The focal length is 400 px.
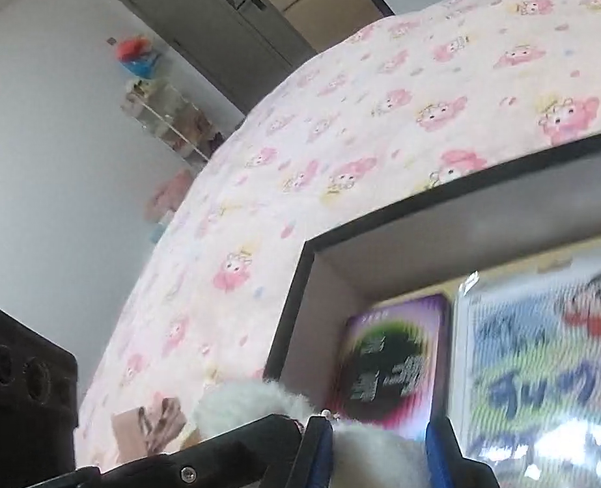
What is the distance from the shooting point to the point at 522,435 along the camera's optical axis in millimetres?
189

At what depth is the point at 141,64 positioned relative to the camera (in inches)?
91.72

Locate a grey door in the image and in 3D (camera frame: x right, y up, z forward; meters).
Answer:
(214, 9), at (-0.611, 1.525, 2.257)

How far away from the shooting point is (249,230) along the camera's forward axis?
698 mm

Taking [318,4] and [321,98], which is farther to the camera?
[318,4]

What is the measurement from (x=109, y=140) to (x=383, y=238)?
2329mm

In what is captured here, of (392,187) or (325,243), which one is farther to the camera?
(392,187)

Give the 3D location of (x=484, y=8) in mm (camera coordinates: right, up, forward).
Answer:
(345, 520, 683)

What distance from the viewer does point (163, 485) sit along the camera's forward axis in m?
0.100

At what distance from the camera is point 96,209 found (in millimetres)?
2087

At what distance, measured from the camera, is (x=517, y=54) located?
0.516 meters

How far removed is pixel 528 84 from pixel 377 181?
0.249 m

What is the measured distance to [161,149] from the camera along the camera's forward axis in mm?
2425

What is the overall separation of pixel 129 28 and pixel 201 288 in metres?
2.568

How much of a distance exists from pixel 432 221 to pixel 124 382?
0.683 metres

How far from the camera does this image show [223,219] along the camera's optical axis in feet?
2.489

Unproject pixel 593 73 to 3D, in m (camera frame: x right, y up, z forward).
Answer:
(0.342, 0.239, 0.377)

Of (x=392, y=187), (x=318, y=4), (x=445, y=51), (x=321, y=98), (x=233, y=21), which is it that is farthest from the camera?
(x=233, y=21)
